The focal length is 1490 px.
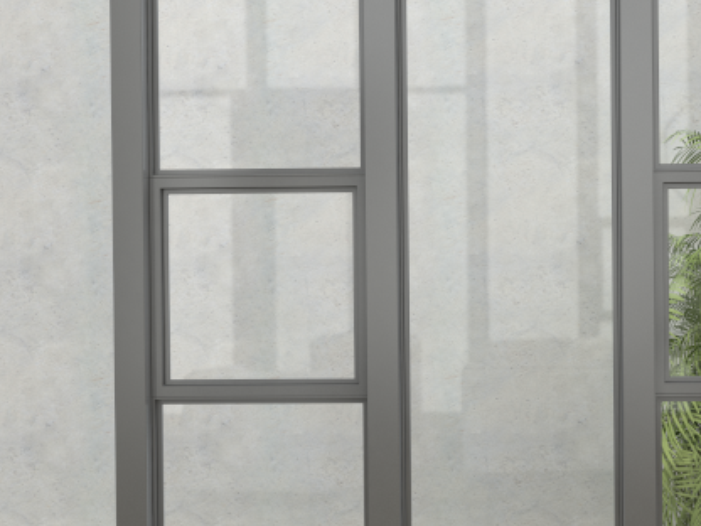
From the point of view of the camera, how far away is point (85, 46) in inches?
221

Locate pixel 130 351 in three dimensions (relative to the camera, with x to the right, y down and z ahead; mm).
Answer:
(-785, 319, 5474)

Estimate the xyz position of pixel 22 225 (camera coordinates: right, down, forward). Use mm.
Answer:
(-1199, -139, 5645)

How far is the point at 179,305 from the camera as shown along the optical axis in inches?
219

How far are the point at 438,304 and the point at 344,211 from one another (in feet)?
1.59

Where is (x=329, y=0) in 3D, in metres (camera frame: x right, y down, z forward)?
(-0.07, -0.96, 5.49)

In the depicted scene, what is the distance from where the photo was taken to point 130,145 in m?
5.47

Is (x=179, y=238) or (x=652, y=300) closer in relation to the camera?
(x=652, y=300)

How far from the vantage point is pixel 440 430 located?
5.44m

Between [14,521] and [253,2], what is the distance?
6.91 feet

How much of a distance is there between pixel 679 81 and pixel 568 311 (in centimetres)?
92

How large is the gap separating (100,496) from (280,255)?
111 cm

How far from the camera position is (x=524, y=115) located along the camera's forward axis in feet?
17.7

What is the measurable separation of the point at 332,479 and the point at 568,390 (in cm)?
92

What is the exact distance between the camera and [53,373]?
222 inches

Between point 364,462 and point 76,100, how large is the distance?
5.57 ft

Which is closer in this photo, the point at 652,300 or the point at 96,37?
the point at 652,300

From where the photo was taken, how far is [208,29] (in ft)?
18.2

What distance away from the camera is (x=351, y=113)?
5481mm

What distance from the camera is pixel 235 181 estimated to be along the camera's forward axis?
5.50m
